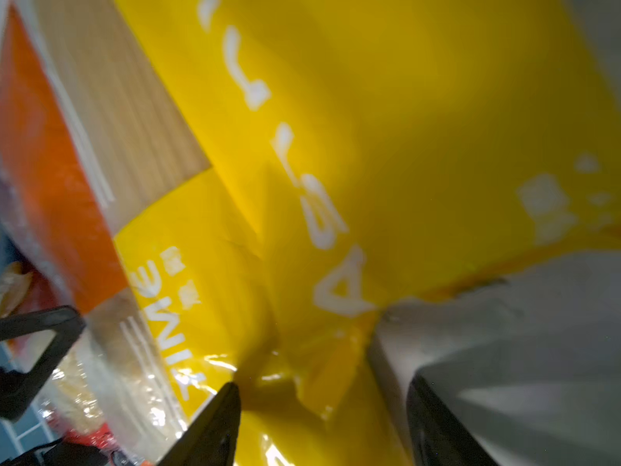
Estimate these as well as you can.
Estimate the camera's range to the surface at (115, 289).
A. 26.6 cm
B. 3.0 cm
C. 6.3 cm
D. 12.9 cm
D
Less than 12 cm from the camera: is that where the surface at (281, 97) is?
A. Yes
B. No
A
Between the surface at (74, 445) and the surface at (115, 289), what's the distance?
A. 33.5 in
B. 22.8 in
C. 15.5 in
C
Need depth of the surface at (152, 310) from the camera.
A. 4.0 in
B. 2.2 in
A
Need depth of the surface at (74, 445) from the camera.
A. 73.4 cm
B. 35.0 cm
B
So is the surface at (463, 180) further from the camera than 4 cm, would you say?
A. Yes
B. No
A
